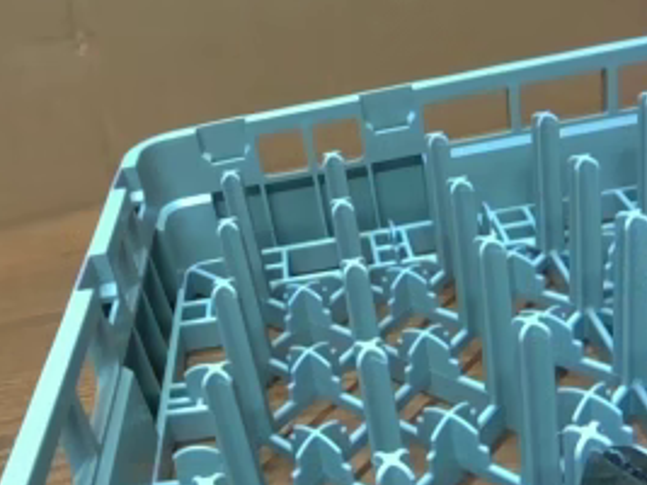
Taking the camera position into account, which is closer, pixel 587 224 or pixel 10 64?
pixel 587 224

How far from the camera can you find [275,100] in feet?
1.968

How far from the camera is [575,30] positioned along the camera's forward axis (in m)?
0.591

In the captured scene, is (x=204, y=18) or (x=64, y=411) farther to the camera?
(x=204, y=18)

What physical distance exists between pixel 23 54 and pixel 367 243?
0.997 ft

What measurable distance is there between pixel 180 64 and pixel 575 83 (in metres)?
0.283

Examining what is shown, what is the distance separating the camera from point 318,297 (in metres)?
0.406

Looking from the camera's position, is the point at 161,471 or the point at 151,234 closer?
the point at 161,471

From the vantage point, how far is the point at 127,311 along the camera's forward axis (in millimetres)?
351

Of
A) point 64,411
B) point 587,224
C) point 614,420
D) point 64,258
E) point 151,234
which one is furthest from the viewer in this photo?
point 64,258

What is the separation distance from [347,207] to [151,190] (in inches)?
5.36

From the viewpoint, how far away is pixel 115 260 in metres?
0.346

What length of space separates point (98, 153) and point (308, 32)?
0.192m

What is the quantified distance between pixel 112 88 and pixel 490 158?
0.963 feet

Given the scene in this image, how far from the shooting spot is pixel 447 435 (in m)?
0.326

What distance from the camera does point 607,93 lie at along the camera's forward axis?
450 millimetres

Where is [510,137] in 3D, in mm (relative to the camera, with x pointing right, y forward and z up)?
(102, 456, 60)

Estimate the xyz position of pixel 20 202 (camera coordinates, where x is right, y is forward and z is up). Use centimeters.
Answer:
(-25.2, 62.6, 3.3)

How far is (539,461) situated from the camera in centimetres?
29.6

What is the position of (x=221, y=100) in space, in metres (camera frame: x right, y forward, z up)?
(-0.079, 0.596, 0.109)

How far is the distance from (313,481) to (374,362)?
0.080 meters

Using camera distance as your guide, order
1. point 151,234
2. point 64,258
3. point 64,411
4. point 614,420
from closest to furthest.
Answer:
point 64,411, point 614,420, point 151,234, point 64,258

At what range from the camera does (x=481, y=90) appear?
44.2 cm
